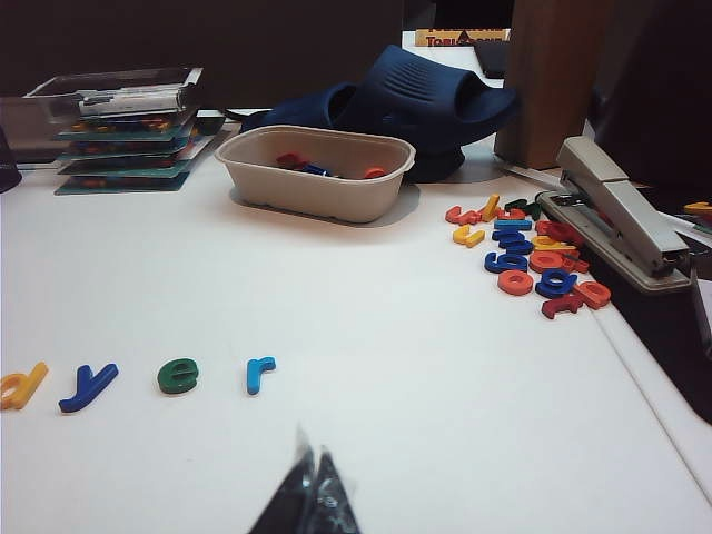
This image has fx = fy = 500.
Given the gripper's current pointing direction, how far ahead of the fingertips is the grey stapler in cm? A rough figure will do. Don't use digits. Thirty-one centimetres.
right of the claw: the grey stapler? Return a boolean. True
